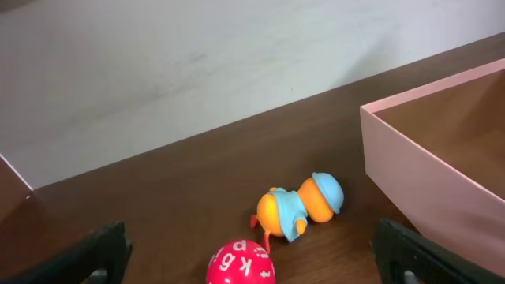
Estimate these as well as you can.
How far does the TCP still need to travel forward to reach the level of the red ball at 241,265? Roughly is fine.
7 cm.
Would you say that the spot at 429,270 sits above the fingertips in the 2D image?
No.
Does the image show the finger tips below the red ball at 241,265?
No.
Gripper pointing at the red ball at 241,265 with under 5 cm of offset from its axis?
No.
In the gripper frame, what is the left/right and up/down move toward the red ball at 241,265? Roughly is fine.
1 cm to the left and 11 cm down.
